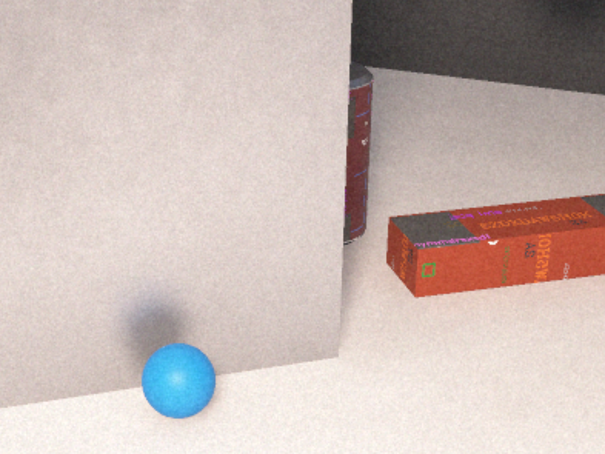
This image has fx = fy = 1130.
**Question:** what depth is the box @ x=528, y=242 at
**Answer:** 0.75 m, roughly.

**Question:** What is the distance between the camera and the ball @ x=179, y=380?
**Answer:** 0.59 m from the camera.

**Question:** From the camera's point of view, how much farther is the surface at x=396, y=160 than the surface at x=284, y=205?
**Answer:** by 0.34 m

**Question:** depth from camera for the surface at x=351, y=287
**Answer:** That's 0.75 m.

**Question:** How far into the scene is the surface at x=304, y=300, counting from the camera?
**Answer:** Approximately 0.65 m.

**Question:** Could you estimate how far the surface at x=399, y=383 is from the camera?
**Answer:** About 0.65 m.

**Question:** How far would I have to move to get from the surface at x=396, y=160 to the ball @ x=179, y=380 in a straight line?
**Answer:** Just about 0.42 m.

